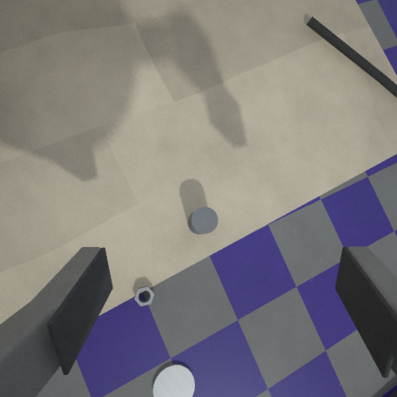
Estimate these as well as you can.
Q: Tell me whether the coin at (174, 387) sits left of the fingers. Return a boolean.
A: True
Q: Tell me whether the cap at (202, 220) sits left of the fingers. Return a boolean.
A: True
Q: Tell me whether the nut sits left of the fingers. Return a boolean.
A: True
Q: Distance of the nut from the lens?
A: 159 millimeters
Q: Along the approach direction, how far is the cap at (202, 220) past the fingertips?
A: 52 millimeters
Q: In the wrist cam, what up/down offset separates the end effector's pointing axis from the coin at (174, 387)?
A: 93 millimeters down
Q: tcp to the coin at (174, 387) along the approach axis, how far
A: 14 millimeters
